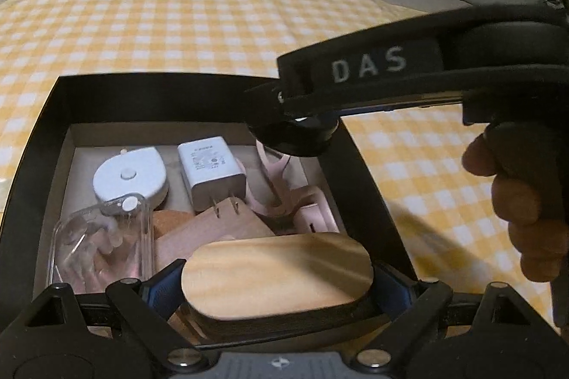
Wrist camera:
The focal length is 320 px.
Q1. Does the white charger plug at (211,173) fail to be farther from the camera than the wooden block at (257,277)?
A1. No

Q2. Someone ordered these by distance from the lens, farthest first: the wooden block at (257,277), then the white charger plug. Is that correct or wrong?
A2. Wrong

